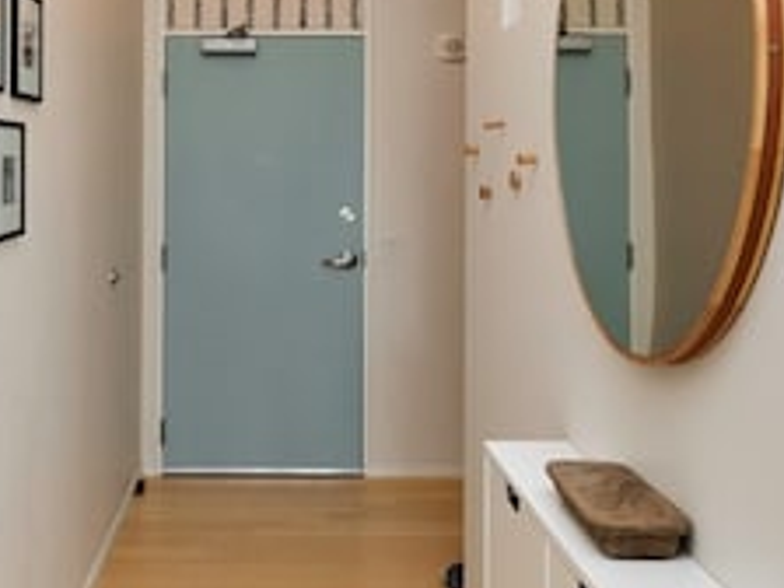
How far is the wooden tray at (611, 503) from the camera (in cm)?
159.9
